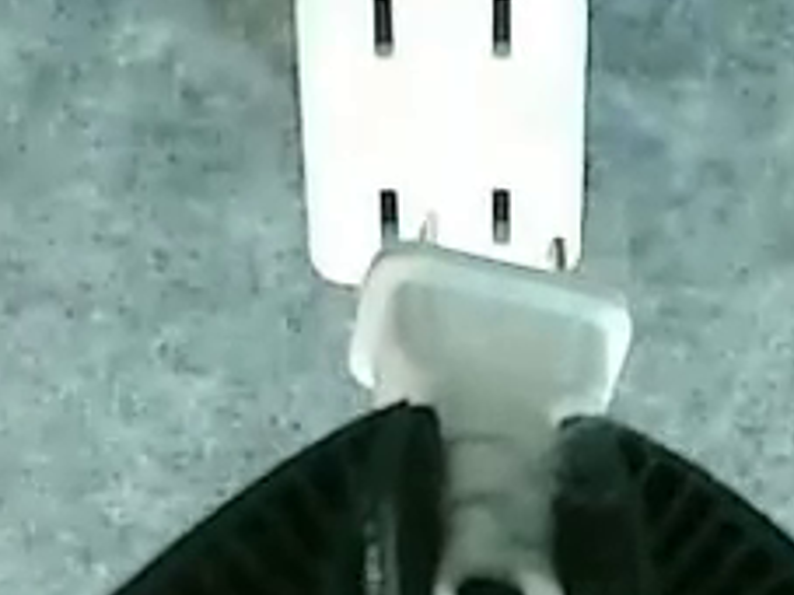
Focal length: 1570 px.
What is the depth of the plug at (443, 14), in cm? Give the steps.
Real size ≈ 2.9 cm
Edge pixels: (299, 14), (585, 14)
Size in the image = 585 − 299 = 286 px
Depth = focal length × real size / size in the image = 1570 × 2.9 / 286 = 15.9 cm
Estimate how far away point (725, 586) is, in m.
0.107
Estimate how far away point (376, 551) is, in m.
0.112
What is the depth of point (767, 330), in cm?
19.8
